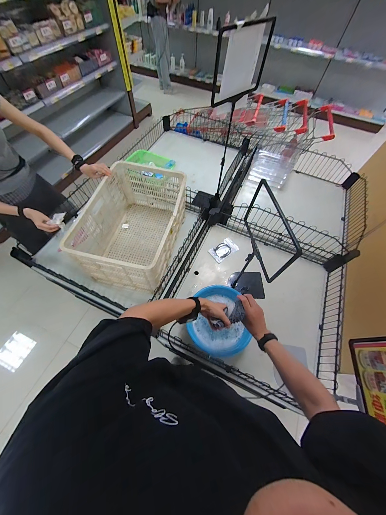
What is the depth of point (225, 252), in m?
1.159
